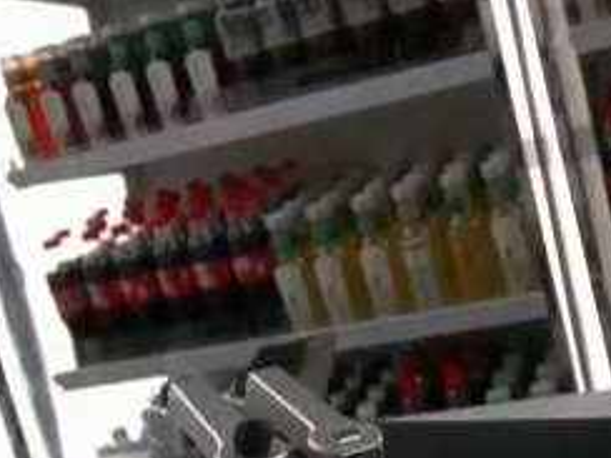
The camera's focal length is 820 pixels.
### Point (306, 101) is less than 300 cm from camera, true? True or false?
True.

### distance camera point (597, 311)
A rough figure will do.
106 cm.

### Please tell me the depth of point (344, 334) as seen from the camera. A rough figure will do.
131 cm.

### For this image, determine the depth of point (426, 259). A rough figure will do.
124 cm.

### Relative to the camera, is point (607, 23) nearer than point (78, 274)? True or false?
True.

